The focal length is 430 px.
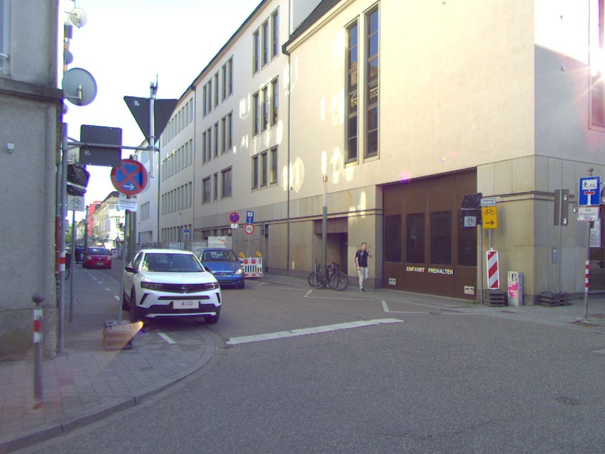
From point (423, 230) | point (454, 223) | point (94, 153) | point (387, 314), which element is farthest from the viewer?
point (423, 230)

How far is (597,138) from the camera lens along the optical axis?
13371mm

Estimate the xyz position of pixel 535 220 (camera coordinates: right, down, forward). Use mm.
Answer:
(6464, -181, 12053)

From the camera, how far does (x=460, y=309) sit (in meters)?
10.3

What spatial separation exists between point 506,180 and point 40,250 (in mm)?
11744

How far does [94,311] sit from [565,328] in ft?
32.1

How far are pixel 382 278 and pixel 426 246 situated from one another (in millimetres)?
2640

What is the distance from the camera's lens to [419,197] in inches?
635

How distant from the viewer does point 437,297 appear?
1355 cm

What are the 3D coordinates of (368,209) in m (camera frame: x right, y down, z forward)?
(2.74, -0.70, 17.88)

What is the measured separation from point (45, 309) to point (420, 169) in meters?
12.7

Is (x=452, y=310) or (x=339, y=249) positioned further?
(x=339, y=249)

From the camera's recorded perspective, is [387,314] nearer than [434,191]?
Yes

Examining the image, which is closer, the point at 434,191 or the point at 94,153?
the point at 94,153

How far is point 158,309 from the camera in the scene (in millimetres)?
8067

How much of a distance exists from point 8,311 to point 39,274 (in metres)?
0.58

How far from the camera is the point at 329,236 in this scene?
2231 centimetres

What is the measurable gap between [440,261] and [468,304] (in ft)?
12.2

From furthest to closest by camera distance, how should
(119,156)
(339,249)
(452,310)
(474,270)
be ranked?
(339,249) > (474,270) > (452,310) > (119,156)

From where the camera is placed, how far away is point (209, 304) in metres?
8.44

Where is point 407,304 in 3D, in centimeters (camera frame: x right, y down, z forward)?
(275, 195, 1122)

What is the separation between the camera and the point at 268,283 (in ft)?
57.7

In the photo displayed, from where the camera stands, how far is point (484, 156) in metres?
13.1
